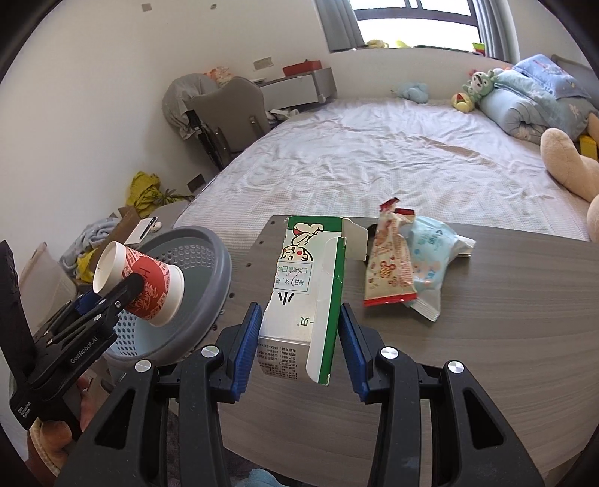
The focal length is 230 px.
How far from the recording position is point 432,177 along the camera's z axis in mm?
502

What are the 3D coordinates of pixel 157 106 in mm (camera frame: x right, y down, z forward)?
(-1013, -1030, 1158)

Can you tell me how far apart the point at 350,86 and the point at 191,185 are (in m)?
1.43

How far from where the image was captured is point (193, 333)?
22.5 cm

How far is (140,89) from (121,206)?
2.746ft

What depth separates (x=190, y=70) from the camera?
4.171 feet

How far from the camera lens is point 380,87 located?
127.0cm

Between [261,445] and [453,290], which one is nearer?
[261,445]

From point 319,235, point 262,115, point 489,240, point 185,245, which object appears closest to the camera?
point 319,235

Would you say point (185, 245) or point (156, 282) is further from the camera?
point (185, 245)

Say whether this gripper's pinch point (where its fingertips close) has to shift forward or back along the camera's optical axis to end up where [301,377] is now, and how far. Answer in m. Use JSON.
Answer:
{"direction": "back", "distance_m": 0.029}

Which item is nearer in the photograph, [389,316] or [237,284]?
[389,316]

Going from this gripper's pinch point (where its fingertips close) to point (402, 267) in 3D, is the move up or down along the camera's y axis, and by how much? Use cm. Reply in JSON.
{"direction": "up", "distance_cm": 2.2}

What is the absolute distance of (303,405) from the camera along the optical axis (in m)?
0.17

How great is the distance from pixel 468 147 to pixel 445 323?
2.478 ft

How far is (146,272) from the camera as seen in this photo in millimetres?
178

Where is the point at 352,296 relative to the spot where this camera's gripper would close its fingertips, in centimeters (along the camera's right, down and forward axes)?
(5.3, 1.1, 10.1)

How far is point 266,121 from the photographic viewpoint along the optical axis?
1187 millimetres

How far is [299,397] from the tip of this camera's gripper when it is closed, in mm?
100

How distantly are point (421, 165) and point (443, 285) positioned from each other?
48.2 centimetres

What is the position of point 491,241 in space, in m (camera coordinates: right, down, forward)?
(0.245, -0.012, 0.218)

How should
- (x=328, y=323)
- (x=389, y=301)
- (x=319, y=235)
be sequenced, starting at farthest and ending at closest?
(x=389, y=301) > (x=319, y=235) > (x=328, y=323)

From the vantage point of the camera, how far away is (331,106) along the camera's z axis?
1.26 m

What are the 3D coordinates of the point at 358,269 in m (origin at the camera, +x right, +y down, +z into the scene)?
(0.065, 0.020, 0.253)

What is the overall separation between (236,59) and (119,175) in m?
1.31

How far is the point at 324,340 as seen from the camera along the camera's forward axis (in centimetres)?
9.9

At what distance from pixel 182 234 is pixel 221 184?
444 millimetres
